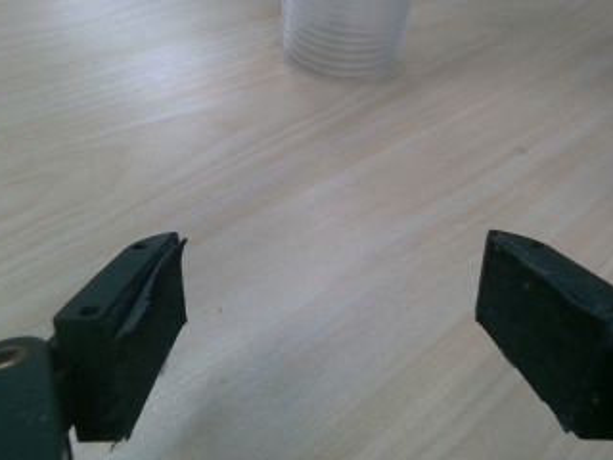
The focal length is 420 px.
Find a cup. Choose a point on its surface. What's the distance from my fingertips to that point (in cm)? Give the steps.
Where the fingertips would meet: at (326, 257), depth ≈ 11.4 cm
Cup: at (343, 33), depth ≈ 21.6 cm
Forward = object depth − fingertip depth = 21.6 − 11.4 = 10.2 cm
Right of the fingertips ≈ 1.8 cm
Down from the fingertips ≈ -11.0 cm
Total distance = √(forward² + right² + down²) = √(10.2² + 1.8² + (-11.0)²) = 15.1 cm
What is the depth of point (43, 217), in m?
0.165
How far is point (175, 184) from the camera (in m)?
0.181
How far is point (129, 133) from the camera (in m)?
0.196
